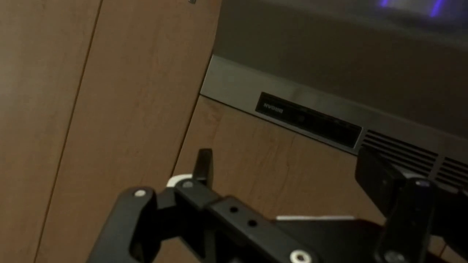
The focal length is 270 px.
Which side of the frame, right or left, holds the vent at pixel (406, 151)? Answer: Right
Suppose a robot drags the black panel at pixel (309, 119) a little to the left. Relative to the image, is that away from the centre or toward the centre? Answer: Toward the centre
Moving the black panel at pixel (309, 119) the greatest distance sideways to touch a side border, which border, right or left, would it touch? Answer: Left
